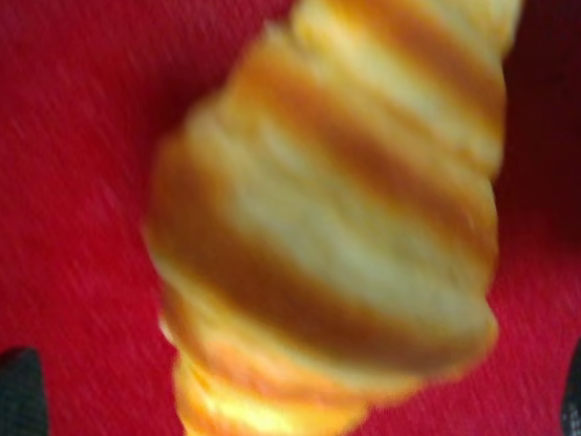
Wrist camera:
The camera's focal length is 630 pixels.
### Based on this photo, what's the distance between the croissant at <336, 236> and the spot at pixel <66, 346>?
10.3 cm

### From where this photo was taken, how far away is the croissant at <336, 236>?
12.4 cm

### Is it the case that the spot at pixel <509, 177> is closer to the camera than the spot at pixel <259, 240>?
Nope

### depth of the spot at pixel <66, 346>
18.7 cm

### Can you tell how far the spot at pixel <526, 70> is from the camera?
14.9 cm

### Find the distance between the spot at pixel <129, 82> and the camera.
16.7 cm

